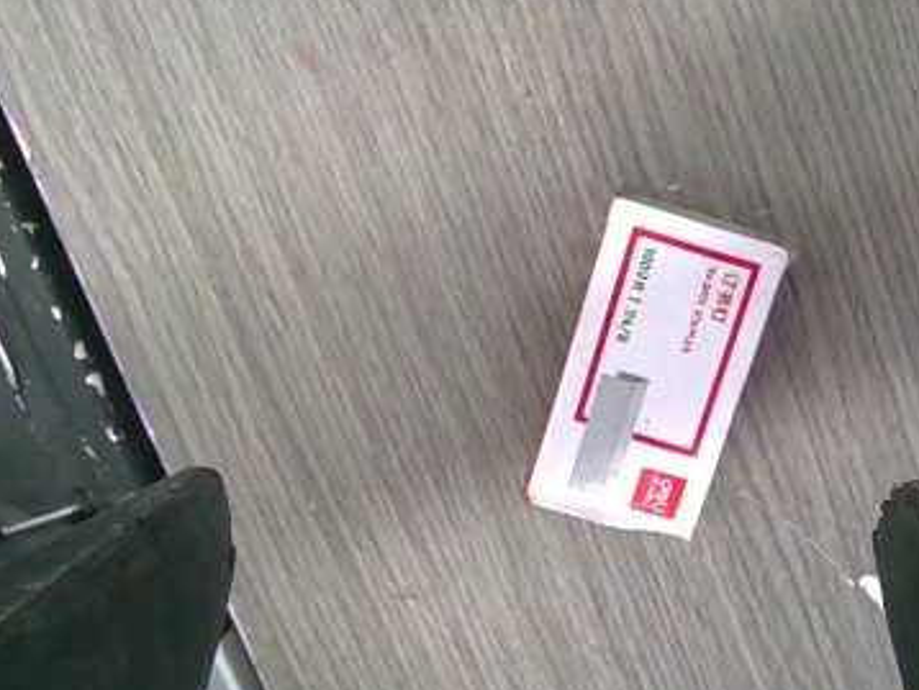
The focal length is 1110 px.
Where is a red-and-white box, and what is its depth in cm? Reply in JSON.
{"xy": [686, 278], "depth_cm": 22.3}
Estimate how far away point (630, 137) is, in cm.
23.3
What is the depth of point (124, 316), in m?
0.252
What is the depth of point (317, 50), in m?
0.234
